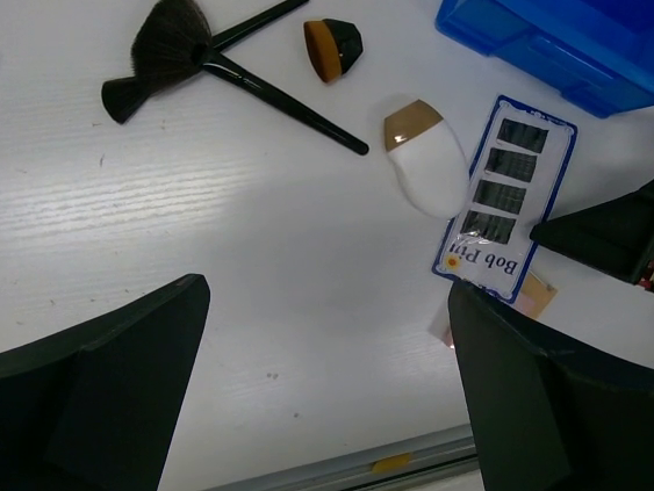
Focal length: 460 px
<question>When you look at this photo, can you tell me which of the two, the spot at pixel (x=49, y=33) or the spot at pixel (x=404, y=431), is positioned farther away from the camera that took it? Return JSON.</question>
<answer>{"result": "spot at pixel (x=404, y=431)"}</answer>
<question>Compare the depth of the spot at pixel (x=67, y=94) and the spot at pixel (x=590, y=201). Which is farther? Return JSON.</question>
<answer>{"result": "spot at pixel (x=590, y=201)"}</answer>
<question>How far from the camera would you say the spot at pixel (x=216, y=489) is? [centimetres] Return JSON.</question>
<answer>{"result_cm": 37.8}</answer>
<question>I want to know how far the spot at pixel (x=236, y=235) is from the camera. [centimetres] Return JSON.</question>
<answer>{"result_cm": 36.1}</answer>
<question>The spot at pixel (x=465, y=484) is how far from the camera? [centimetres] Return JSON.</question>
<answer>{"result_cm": 41.1}</answer>
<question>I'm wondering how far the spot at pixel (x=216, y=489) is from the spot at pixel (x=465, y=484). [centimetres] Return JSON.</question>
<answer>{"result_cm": 21.9}</answer>
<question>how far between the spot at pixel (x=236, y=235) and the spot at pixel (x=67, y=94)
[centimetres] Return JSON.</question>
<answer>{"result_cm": 15.6}</answer>
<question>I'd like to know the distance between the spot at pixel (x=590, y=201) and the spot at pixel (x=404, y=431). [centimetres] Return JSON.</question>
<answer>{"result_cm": 27.3}</answer>
